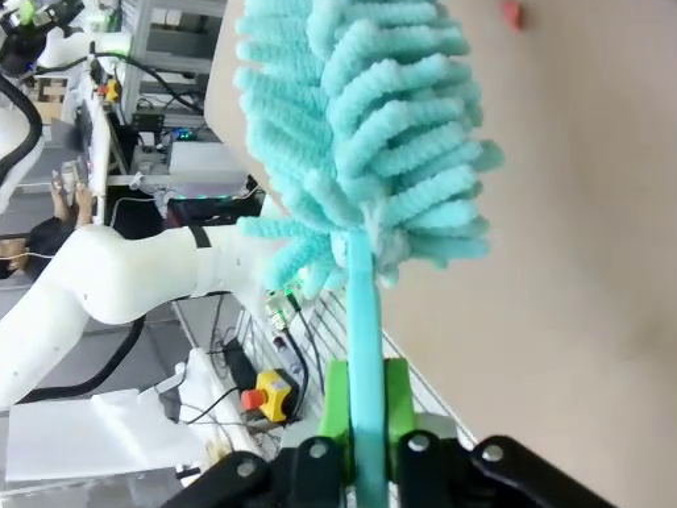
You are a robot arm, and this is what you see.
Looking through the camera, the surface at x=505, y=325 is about 36 cm away.
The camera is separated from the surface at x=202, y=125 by 202 cm.
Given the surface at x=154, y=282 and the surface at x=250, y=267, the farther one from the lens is the surface at x=250, y=267.
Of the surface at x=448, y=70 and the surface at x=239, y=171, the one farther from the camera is the surface at x=239, y=171.
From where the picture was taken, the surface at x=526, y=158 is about 33 cm away.
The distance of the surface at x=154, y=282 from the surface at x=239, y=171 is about 161 cm.
